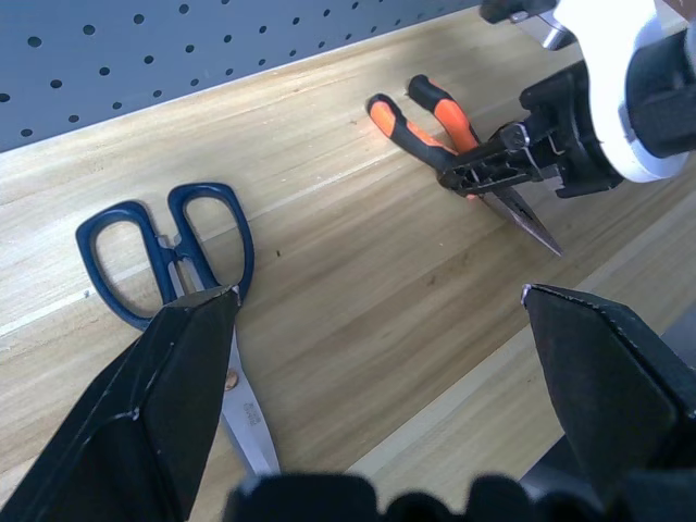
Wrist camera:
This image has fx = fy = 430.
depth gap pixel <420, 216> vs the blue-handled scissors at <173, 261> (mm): 68
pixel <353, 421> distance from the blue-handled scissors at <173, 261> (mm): 128
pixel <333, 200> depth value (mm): 280
